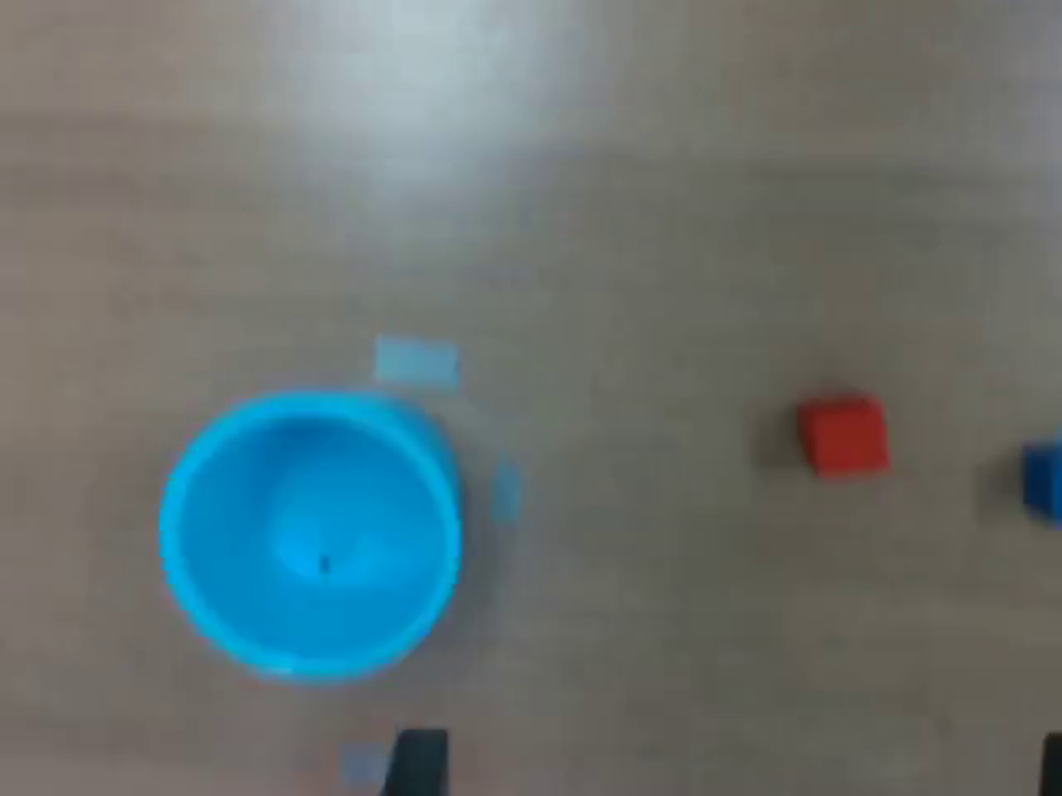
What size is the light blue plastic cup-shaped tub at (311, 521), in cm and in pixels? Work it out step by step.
Actual size ≈ 9.9 cm
Edges: (161, 536), (460, 536)
Apparent size = 460 - 161 = 299 px
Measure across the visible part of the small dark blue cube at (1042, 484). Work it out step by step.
Actual size ≈ 2.6 cm
Edges: (1042, 445), (1042, 514)
Apparent size = 514 - 445 = 69 px
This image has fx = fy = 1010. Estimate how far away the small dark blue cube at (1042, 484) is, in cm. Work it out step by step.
Distance = focal length × actual size / apparent size = 1010 × 2.6 / 69 = 38.1 cm
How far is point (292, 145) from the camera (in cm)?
38.7
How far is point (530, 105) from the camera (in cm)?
38.0
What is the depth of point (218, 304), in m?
0.398
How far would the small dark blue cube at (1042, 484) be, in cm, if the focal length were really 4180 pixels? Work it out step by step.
Distance = focal length × actual size / apparent size = 4180 × 2.6 / 69 = 157.5 cm
